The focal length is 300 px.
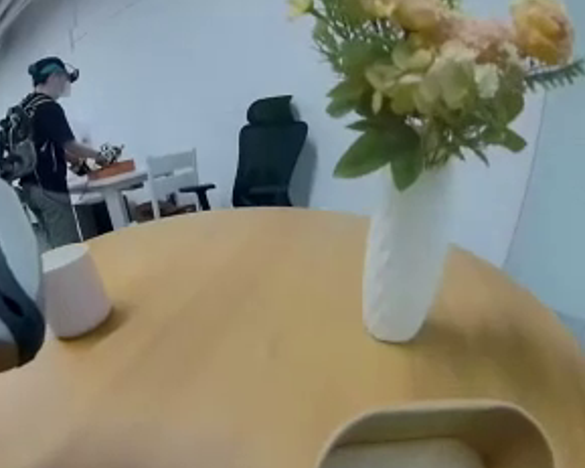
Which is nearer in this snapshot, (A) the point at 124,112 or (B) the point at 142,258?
(B) the point at 142,258

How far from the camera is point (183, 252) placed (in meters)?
0.545

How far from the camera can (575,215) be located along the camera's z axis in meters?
1.109

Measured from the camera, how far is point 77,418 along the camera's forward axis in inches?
7.53

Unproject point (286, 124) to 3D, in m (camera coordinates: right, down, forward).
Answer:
(-0.038, -0.669, 1.917)

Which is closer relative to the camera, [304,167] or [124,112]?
[304,167]

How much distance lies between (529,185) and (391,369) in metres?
1.442

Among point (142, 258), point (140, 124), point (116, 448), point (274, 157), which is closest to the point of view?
point (116, 448)

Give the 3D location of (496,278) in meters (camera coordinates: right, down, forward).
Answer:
(0.332, 0.055, 0.439)

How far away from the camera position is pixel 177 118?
2.408 m

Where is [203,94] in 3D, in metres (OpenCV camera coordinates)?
(-0.634, -1.036, 2.232)

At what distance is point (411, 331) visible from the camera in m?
0.286

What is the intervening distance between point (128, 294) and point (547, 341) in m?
0.552

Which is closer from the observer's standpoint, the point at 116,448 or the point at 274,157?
the point at 116,448

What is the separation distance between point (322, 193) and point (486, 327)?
178.2 cm

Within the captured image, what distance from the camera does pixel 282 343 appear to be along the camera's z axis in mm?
289

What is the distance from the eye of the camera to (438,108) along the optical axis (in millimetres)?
194

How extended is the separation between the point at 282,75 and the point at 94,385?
204.3 cm

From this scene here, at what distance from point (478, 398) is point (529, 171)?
147.3 centimetres

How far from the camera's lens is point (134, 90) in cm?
251.5

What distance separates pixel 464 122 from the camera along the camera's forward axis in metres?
0.194

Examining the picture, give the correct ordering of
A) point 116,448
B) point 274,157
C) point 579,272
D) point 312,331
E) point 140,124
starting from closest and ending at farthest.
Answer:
point 116,448 → point 312,331 → point 579,272 → point 274,157 → point 140,124

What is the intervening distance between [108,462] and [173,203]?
208.3 cm
